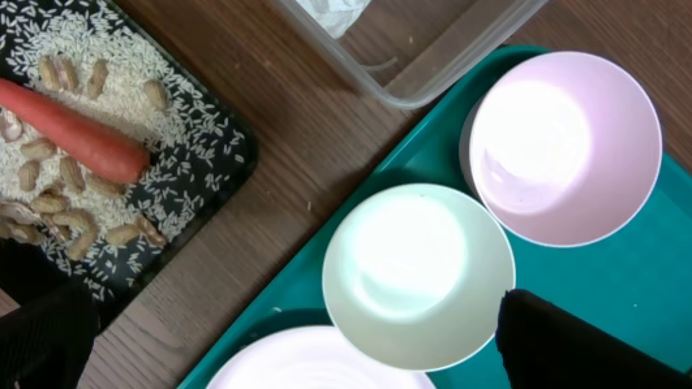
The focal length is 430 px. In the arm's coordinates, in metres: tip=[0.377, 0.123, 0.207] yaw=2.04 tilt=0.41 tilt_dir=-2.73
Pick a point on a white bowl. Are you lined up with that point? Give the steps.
White bowl: pixel (420, 259)
Going straight down, the gripper lands at: (289, 188)
Offset right in the image ~ 0.092 m
Offset up in the image ~ -0.047 m
Image right, in the arm's axes = (cos(yaw), sin(yaw)) = (cos(2.04), sin(2.04)) = (-0.452, 0.892)
Image up, in the arm's axes = (-sin(yaw), cos(yaw)) = (-0.892, -0.452)
Move = offset right * image right + offset up * image up = 0.092 * (-0.452, 0.892) + (-0.047) * (-0.892, -0.452) = (0.000, 0.103) m
Goal = tip + move = (0.377, 0.123) + (0.000, 0.103) = (0.377, 0.226) m
Length of the move = sqrt(0.000**2 + 0.103**2) = 0.103 m
Lined up (within 0.02 m)? 0.103 >= 0.02, so no
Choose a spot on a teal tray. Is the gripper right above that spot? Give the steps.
Teal tray: pixel (631, 282)
Going straight down, the gripper lands at: (289, 188)
Offset right in the image ~ 0.252 m
Offset up in the image ~ -0.066 m
Image right, in the arm's axes = (cos(yaw), sin(yaw)) = (cos(2.04), sin(2.04)) = (-0.452, 0.892)
Image up, in the arm's axes = (-sin(yaw), cos(yaw)) = (-0.892, -0.452)
Move = offset right * image right + offset up * image up = 0.252 * (-0.452, 0.892) + (-0.066) * (-0.892, -0.452) = (-0.055, 0.255) m
Goal = tip + move = (0.377, 0.123) + (-0.055, 0.255) = (0.322, 0.378) m
Length of the move = sqrt((-0.055)**2 + 0.255**2) = 0.261 m
Lined up (within 0.02 m)? 0.261 >= 0.02, so no
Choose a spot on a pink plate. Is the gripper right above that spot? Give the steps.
Pink plate: pixel (304, 358)
Going straight down, the gripper lands at: (289, 188)
Offset right in the image ~ 0.012 m
Offset up in the image ~ -0.123 m
Image right, in the arm's axes = (cos(yaw), sin(yaw)) = (cos(2.04), sin(2.04)) = (-0.452, 0.892)
Image up, in the arm's axes = (-sin(yaw), cos(yaw)) = (-0.892, -0.452)
Move = offset right * image right + offset up * image up = 0.012 * (-0.452, 0.892) + (-0.123) * (-0.892, -0.452) = (0.104, 0.066) m
Goal = tip + move = (0.377, 0.123) + (0.104, 0.066) = (0.481, 0.189) m
Length of the move = sqrt(0.104**2 + 0.066**2) = 0.123 m
Lined up (within 0.02 m)? 0.123 >= 0.02, so no
